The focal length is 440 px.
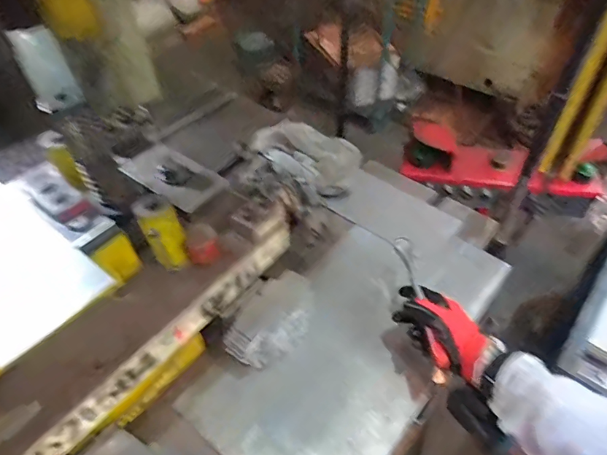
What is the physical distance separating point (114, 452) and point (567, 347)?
1348mm

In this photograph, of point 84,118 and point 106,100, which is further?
point 106,100

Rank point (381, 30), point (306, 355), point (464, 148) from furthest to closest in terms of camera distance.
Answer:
point (381, 30), point (464, 148), point (306, 355)

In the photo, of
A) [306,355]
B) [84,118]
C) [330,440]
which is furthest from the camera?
[306,355]

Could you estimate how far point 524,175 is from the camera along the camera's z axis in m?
1.195

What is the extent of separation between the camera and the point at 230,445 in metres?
0.564

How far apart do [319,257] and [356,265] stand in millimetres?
67

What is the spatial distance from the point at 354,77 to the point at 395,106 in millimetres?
396

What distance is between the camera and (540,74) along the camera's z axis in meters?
2.292

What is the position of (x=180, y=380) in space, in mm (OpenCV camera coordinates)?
(-164, 207, 608)

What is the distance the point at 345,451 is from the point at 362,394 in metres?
0.075

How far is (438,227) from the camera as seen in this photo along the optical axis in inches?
31.30

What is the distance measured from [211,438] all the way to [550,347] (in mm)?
1744

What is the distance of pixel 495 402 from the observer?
0.468 meters

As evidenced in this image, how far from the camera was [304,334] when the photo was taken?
652 millimetres

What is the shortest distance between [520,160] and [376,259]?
2.267ft

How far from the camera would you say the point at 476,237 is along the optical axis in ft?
2.562

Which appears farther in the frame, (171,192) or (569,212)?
(569,212)

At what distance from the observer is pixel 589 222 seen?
4.387 feet

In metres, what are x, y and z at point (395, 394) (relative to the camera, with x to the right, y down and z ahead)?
(0.126, 0.229, 0.595)

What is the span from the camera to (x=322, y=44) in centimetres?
256.8

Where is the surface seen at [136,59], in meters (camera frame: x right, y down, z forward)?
(-0.359, -0.363, 0.982)

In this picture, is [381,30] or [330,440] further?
[381,30]
